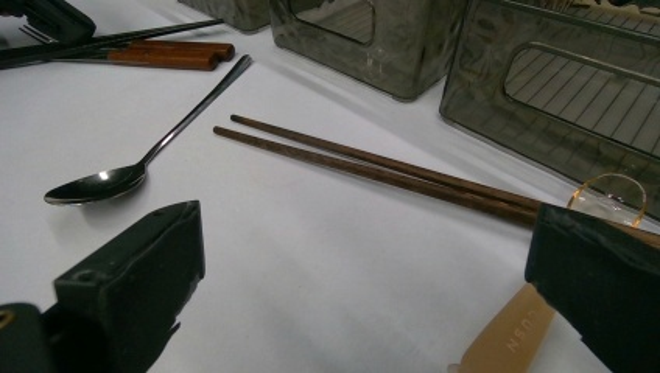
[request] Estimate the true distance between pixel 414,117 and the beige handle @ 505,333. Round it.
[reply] Roughly 14 cm in a straight line.
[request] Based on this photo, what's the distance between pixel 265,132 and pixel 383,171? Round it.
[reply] About 8 cm, straight-line.
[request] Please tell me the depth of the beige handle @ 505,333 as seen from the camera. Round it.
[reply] About 13 cm from the camera.
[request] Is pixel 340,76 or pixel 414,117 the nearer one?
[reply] Pixel 414,117 is closer.
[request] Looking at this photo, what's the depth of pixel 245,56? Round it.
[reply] Close to 29 cm.
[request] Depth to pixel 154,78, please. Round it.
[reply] Somewhere near 28 cm.
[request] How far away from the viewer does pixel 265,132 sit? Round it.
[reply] About 22 cm from the camera.
